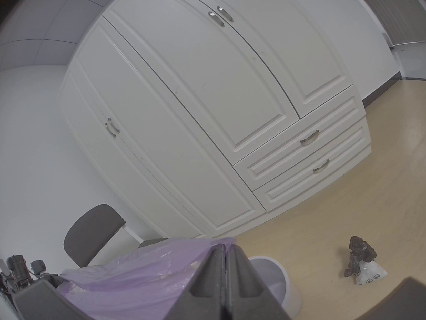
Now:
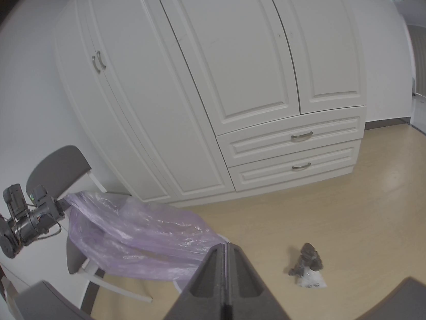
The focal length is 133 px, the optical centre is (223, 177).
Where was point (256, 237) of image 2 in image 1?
[301, 250]
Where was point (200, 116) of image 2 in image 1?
[213, 152]
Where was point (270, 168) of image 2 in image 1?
[293, 178]
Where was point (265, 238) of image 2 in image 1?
[310, 248]
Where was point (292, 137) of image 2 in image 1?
[301, 142]
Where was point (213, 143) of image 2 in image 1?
[232, 173]
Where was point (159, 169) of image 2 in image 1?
[189, 211]
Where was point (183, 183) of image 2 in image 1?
[215, 218]
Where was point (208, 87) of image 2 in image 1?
[212, 125]
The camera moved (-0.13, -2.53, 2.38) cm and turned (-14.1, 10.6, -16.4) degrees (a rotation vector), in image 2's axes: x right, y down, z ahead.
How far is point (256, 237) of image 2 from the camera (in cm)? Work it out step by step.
Match in image 1: (301, 250)
Lens distortion: too large to triangulate
Depth by eye ≈ 61.8 cm
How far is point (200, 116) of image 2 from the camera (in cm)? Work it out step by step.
Match in image 1: (213, 152)
Lens distortion: small
With the camera's turn undone = (213, 152) rotated by (14.1, -10.6, 16.4) degrees = (199, 109)
Parallax in y = 109 − 116 = -7 px, too small to triangulate
Depth by eye ≈ 54.9 cm
